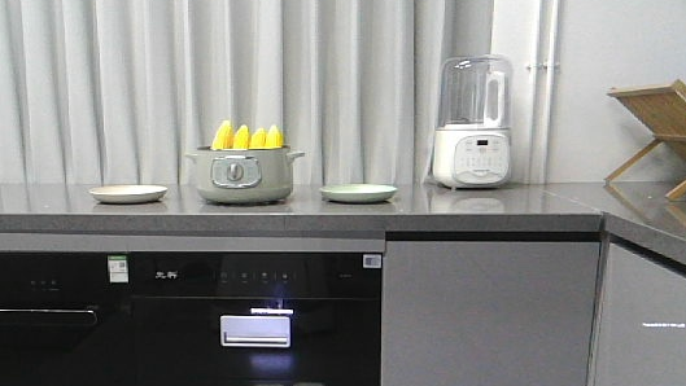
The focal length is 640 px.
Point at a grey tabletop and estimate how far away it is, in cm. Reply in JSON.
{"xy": [498, 219], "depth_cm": 138.7}
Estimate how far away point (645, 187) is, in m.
1.809
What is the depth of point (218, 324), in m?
1.498
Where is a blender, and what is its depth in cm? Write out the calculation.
Position in the image: (471, 124)
Edges: (437, 121), (508, 121)
Span in pixels = 508 - 437 = 71 px
True span ~ 21.2 cm
Depth = focal length * true span / span in pixels = 640 * 21.2 / 71 = 191.1 cm
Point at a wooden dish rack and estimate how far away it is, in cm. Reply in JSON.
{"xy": [660, 136], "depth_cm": 180.2}
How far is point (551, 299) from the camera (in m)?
1.425
